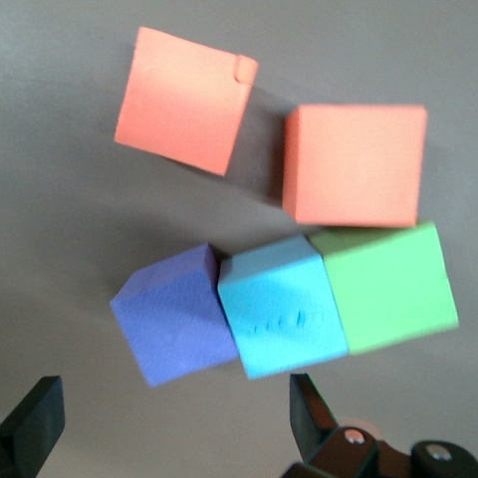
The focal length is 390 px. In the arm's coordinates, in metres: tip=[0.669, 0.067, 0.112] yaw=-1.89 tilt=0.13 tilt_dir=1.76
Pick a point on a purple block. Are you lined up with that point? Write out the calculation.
Purple block: at (167, 311)
Spot straight below the gripper: (194, 326)
Error right in the picture ≈ -0.015 m
Error up in the picture ≈ 0.009 m
Picture right, in the arm's axes = (cos(yaw), sin(yaw)) = (cos(-1.89), sin(-1.89)) = (-0.314, -0.949)
Picture up, in the arm's axes = (-sin(yaw), cos(yaw)) = (0.949, -0.314)
Move = error right · picture right + error up · picture up = -0.015 · (-0.314, -0.949) + 0.009 · (0.949, -0.314) = (0.013, 0.011) m
Target = tip + move = (0.669, 0.067) + (0.013, 0.011) = (0.682, 0.078) m
Distance to move = √(0.013² + 0.011²) = 0.017 m
Lined up (within 0.02 m)? 0.017 < 0.02, so yes
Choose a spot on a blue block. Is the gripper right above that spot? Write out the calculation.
Blue block: at (274, 288)
Spot straight below the gripper: (194, 326)
Error right in the picture ≈ 0.044 m
Error up in the picture ≈ 0.025 m
Picture right, in the arm's axes = (cos(yaw), sin(yaw)) = (cos(-1.89), sin(-1.89)) = (-0.314, -0.949)
Picture up, in the arm's axes = (-sin(yaw), cos(yaw)) = (0.949, -0.314)
Move = error right · picture right + error up · picture up = 0.044 · (-0.314, -0.949) + 0.025 · (0.949, -0.314) = (0.010, -0.050) m
Target = tip + move = (0.669, 0.067) + (0.010, -0.050) = (0.679, 0.017) m
Distance to move = √(0.010² + (-0.050)²) = 0.051 m
Lined up (within 0.02 m)? 0.051 ≥ 0.02, so no
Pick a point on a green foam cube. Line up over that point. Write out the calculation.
Green foam cube: at (386, 273)
Spot straight below the gripper: (194, 326)
Error right in the picture ≈ 0.102 m
Error up in the picture ≈ 0.035 m
Picture right, in the arm's axes = (cos(yaw), sin(yaw)) = (cos(-1.89), sin(-1.89)) = (-0.314, -0.949)
Picture up, in the arm's axes = (-sin(yaw), cos(yaw)) = (0.949, -0.314)
Move = error right · picture right + error up · picture up = 0.102 · (-0.314, -0.949) + 0.035 · (0.949, -0.314) = (0.001, -0.108) m
Target = tip + move = (0.669, 0.067) + (0.001, -0.108) = (0.670, -0.041) m
Distance to move = √(0.001² + (-0.108)²) = 0.108 m
Already lined up (within 0.02 m)? 0.108 ≥ 0.02, so no
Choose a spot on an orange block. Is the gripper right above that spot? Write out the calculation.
Orange block: at (187, 92)
Spot straight below the gripper: (194, 326)
Error right in the picture ≈ -0.001 m
Error up in the picture ≈ 0.127 m
Picture right, in the arm's axes = (cos(yaw), sin(yaw)) = (cos(-1.89), sin(-1.89)) = (-0.314, -0.949)
Picture up, in the arm's axes = (-sin(yaw), cos(yaw)) = (0.949, -0.314)
Move = error right · picture right + error up · picture up = -0.001 · (-0.314, -0.949) + 0.127 · (0.949, -0.314) = (0.121, -0.039) m
Target = tip + move = (0.669, 0.067) + (0.121, -0.039) = (0.790, 0.028) m
Distance to move = √(0.121² + (-0.039)²) = 0.127 m
Lined up (within 0.02 m)? 0.127 ≥ 0.02, so no
